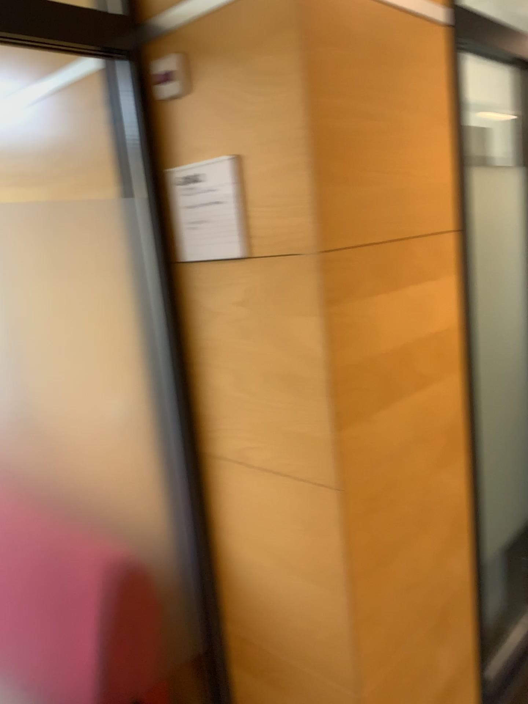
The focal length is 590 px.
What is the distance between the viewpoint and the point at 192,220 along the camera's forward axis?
1.37 metres

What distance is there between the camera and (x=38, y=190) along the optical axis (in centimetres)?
181

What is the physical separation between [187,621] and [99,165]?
4.14ft

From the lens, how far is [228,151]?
1.25m

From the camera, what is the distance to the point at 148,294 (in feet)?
4.81

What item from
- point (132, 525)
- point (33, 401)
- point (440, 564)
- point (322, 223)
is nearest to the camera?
point (322, 223)

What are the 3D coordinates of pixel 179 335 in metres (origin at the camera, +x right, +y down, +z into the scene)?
(-0.21, -0.02, 1.49)

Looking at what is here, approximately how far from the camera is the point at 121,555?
4.82 ft

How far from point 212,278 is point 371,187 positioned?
16.1 inches

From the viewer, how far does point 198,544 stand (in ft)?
5.28

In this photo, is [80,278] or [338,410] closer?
[338,410]

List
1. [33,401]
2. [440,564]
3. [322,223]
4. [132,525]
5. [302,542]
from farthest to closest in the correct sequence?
[440,564], [132,525], [302,542], [33,401], [322,223]

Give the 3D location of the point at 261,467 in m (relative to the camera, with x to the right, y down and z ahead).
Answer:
(0.00, 0.29, 1.39)

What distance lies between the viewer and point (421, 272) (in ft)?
4.83

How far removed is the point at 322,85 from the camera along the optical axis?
114 cm

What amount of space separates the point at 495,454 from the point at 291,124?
1273 millimetres

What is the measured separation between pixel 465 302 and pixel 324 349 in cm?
78

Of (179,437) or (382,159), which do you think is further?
(179,437)

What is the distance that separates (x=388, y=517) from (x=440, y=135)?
3.17 ft

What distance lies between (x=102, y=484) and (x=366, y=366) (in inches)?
26.6

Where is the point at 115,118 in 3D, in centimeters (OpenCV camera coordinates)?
(-36, -55, 145)

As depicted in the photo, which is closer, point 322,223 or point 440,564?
point 322,223

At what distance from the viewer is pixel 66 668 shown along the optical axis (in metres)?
1.43
